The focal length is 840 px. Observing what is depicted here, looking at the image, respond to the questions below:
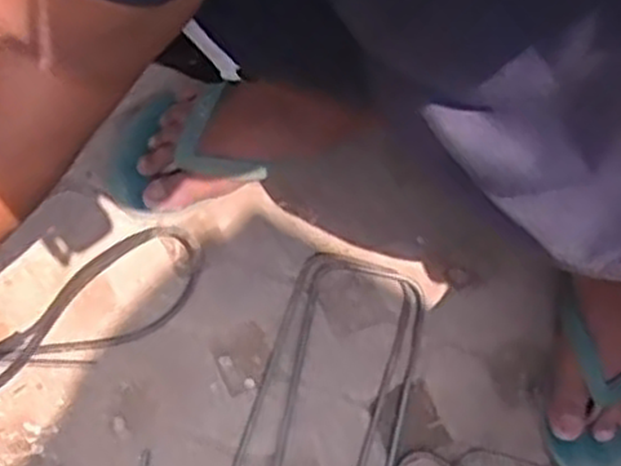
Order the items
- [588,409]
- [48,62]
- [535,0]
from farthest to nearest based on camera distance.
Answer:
[588,409]
[48,62]
[535,0]

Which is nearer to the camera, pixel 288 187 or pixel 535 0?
pixel 535 0

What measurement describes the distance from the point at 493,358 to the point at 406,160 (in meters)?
0.192

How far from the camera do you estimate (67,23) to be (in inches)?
13.06

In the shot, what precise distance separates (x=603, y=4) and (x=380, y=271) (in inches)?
18.71

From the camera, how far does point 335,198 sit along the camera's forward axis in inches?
29.96

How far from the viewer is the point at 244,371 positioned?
71.9 cm

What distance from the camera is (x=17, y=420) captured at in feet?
2.273

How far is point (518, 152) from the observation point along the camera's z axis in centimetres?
35.8

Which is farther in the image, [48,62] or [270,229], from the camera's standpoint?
[270,229]

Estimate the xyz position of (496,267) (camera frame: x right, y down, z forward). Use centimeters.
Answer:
(16.3, 3.2, 75.0)

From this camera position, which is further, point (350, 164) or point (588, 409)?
point (350, 164)

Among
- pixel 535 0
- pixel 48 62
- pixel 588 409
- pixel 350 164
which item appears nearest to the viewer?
pixel 535 0

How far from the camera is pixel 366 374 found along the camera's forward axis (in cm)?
72.5

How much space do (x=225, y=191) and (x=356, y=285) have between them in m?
0.142

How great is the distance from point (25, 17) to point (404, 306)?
471 mm

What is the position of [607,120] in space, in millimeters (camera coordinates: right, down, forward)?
(107, -40, 314)

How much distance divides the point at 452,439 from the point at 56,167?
0.449 meters

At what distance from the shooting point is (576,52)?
0.310 metres

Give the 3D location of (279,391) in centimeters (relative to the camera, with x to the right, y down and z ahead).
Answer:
(-2.7, 13.6, 71.0)

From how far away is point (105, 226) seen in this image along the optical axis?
2.421 ft

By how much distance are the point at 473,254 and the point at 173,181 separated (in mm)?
271

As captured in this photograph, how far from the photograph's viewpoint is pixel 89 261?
735mm
